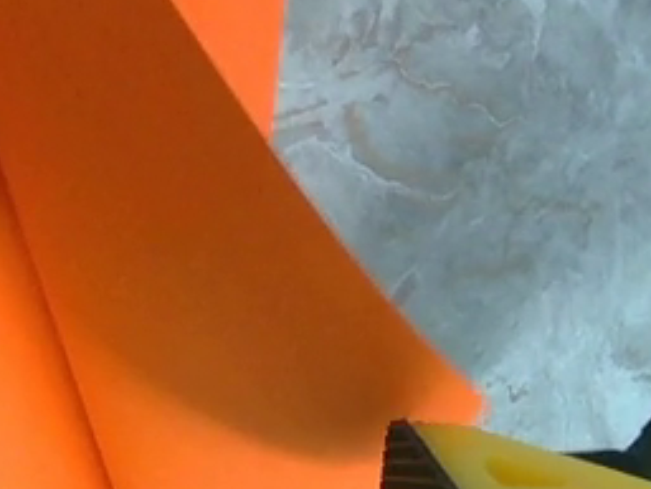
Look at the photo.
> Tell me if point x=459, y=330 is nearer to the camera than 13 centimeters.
No.
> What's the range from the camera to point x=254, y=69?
Its depth is about 14.2 centimeters.
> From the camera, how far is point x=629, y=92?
I'd estimate 28.3 centimeters.
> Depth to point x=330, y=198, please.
I'd say 17.1 centimeters.
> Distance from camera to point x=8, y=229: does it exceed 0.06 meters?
Yes.
